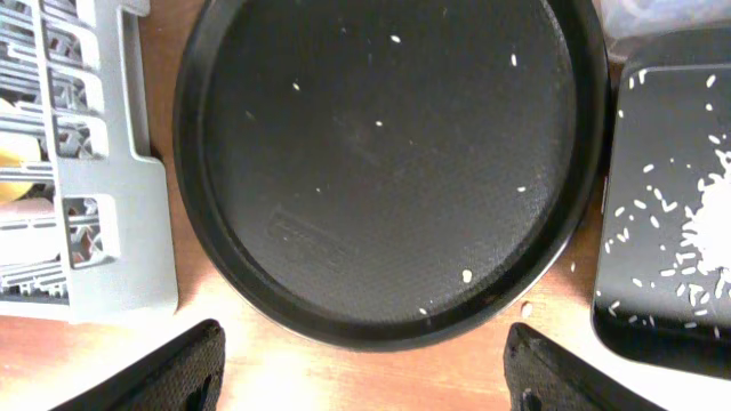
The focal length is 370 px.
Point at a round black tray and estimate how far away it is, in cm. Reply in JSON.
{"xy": [388, 161], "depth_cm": 30.1}
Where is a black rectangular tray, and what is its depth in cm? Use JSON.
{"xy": [651, 137], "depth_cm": 23.3}
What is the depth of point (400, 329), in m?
0.300
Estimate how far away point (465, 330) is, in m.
0.271
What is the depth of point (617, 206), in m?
0.242
